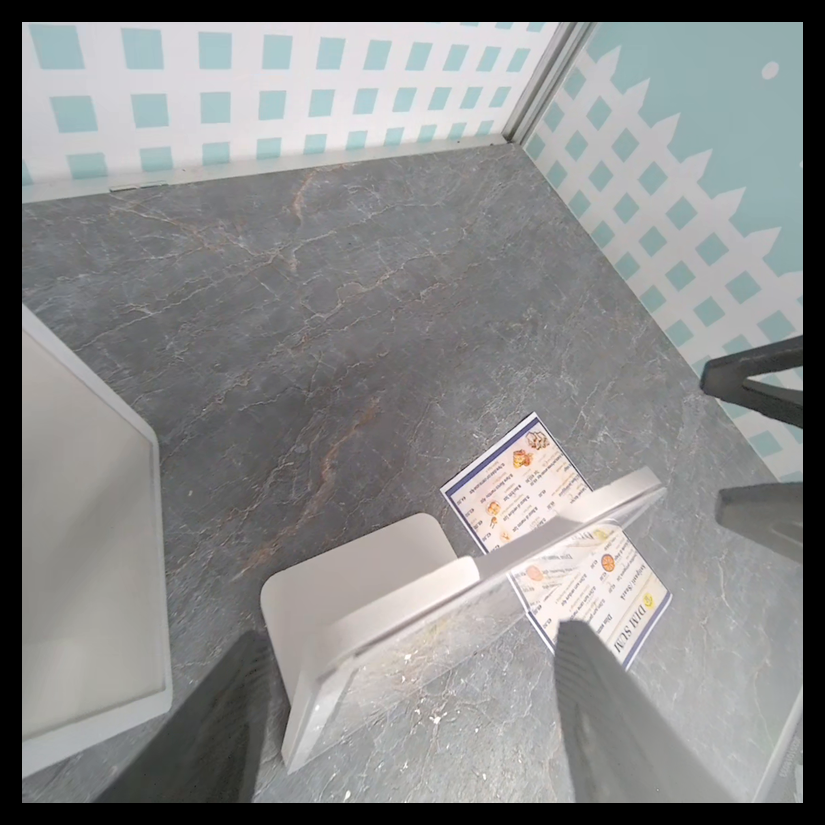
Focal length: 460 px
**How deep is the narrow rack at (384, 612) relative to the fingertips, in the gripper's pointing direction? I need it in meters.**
0.036

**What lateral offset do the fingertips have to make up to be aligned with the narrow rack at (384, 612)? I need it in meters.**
0.007 to the left

